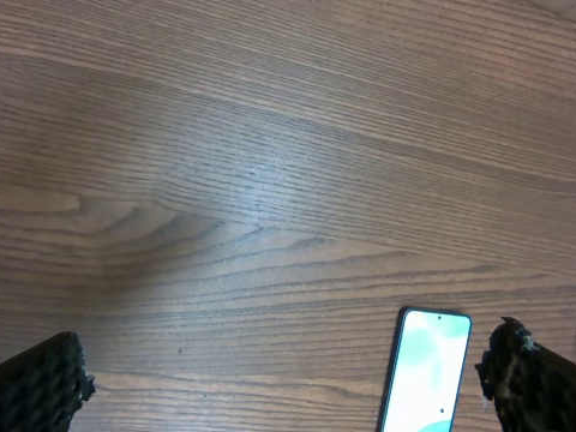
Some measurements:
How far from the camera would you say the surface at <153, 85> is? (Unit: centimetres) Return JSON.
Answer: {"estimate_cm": 27.7}
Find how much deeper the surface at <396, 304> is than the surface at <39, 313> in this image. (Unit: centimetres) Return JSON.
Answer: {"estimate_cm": 9.3}
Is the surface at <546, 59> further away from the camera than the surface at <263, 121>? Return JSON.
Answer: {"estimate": true}
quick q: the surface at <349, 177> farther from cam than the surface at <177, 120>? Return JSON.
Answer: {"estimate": true}
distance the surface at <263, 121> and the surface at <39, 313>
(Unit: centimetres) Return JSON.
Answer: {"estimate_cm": 21.2}
